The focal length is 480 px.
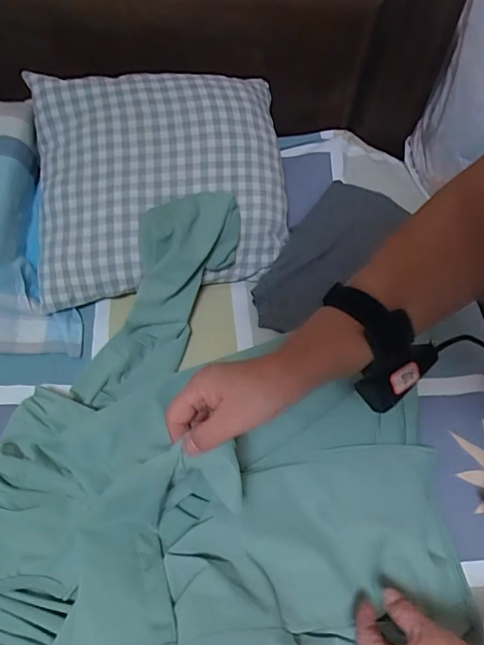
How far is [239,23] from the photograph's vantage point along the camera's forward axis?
0.679 meters

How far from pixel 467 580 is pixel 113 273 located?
526mm

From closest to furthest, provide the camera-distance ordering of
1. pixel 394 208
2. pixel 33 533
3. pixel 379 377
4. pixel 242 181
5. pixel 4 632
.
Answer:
pixel 379 377
pixel 4 632
pixel 33 533
pixel 242 181
pixel 394 208

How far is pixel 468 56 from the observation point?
0.651m

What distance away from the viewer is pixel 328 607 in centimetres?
46.9

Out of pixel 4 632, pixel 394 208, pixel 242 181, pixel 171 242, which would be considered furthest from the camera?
pixel 394 208

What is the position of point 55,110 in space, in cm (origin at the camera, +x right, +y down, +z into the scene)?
(-24.2, -27.5, 61.6)

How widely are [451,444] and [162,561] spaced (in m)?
0.354

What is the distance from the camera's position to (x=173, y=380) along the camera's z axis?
22.23 inches

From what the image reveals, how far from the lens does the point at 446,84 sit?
0.704 meters

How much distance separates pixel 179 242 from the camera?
1.844ft

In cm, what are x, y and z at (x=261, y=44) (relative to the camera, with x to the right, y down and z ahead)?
(2.8, -40.7, 69.6)

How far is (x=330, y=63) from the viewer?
2.505 ft

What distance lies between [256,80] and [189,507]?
58.7cm

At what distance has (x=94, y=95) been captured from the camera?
0.621 m

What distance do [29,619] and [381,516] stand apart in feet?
1.176

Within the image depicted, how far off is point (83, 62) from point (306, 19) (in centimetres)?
34.5

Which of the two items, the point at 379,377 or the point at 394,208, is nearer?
the point at 379,377

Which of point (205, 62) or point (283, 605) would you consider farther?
point (205, 62)

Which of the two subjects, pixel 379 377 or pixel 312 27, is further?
pixel 312 27

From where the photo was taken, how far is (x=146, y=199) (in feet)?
1.947

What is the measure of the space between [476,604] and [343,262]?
1.380 ft

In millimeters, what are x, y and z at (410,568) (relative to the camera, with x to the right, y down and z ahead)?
(170, 248, 480)
